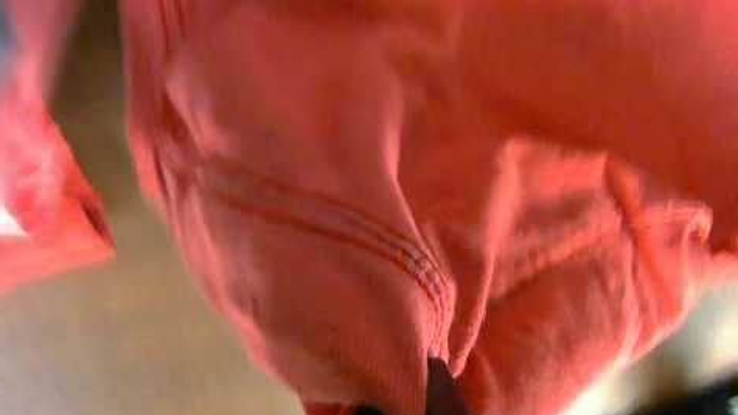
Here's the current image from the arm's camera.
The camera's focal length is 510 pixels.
the surface at (218,411) camera range:
32.3 cm.
the surface at (159,344) camera range:
29.3 cm.
the surface at (100,237) camera range:
24.7 cm.
the surface at (712,317) camera range:
49.4 cm.
the surface at (28,148) camera range:
18.8 cm.
